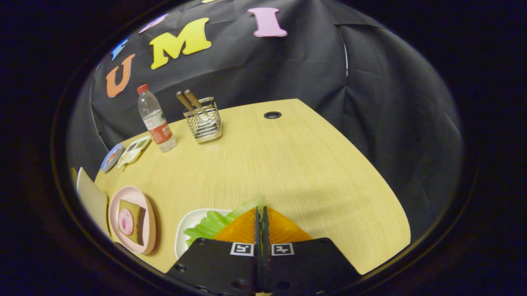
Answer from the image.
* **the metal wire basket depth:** 31.4cm
